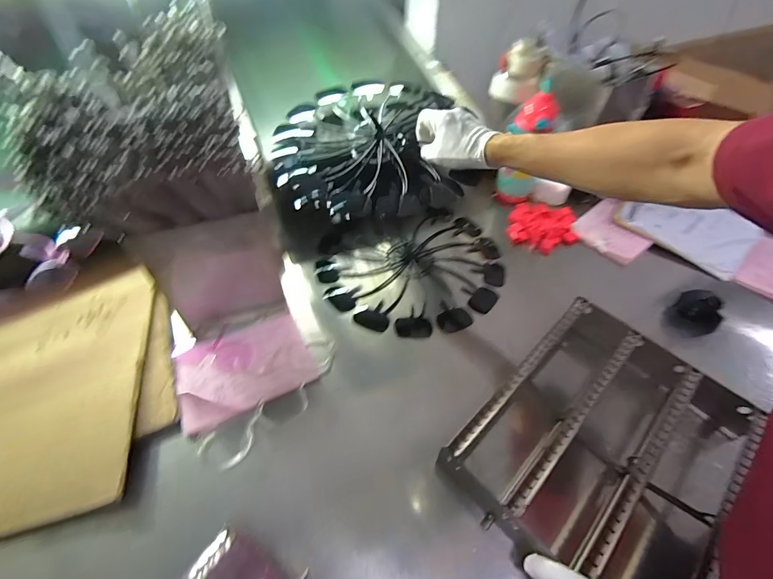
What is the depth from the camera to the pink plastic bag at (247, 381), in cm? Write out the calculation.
Edges: (181, 426), (318, 361)
Actual span parallel to the image plane ≈ 21.2 cm
Apparent span = sqrt((318 - 181)^2 + (426 - 361)^2) = 152 px
Focal length ≈ 370 px
Depth = focal length * actual span / apparent span = 370 * 21.2 / 152 = 51.6 cm
